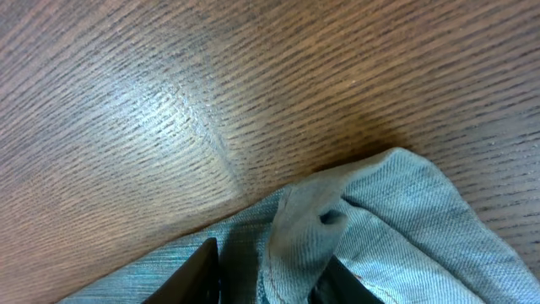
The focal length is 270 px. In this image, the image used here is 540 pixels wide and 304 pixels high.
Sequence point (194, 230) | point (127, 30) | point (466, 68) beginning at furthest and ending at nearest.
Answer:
point (194, 230) > point (127, 30) > point (466, 68)

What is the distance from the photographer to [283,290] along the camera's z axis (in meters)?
0.071

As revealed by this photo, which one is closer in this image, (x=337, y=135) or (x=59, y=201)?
(x=337, y=135)

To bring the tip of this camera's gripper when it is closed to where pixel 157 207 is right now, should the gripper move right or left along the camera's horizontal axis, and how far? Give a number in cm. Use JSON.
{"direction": "left", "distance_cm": 4.8}

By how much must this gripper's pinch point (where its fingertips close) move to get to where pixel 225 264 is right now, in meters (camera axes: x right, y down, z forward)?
(-0.017, 0.012, 0.018)

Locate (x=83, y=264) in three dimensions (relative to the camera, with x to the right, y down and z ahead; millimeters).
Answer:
(-103, 64, 152)

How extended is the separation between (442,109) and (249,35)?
0.059m

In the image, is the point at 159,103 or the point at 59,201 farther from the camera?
the point at 59,201

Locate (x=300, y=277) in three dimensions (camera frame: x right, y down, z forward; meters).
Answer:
(0.009, 0.033, 0.071)

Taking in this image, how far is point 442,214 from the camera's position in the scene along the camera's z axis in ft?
0.268

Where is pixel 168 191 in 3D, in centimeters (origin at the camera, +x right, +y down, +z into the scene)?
(-4.1, 1.7, 11.4)

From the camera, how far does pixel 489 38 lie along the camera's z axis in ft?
0.218

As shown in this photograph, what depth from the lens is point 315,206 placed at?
0.081m

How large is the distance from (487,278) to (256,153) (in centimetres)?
8.3

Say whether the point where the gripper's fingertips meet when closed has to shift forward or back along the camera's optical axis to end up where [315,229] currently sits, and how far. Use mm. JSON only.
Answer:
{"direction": "back", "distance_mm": 21}

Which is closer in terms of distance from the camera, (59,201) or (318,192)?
(318,192)

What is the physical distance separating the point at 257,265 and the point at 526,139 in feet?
0.308

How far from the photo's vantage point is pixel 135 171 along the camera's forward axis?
0.114m

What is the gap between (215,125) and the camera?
96 millimetres

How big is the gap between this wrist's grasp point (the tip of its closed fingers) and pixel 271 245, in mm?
17

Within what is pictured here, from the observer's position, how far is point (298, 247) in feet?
0.235

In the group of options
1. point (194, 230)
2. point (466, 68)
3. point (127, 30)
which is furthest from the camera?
point (194, 230)

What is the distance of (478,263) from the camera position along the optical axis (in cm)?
8.4

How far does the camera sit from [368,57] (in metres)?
0.075

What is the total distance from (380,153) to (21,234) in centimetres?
19.7

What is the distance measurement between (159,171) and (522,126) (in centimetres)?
11.9
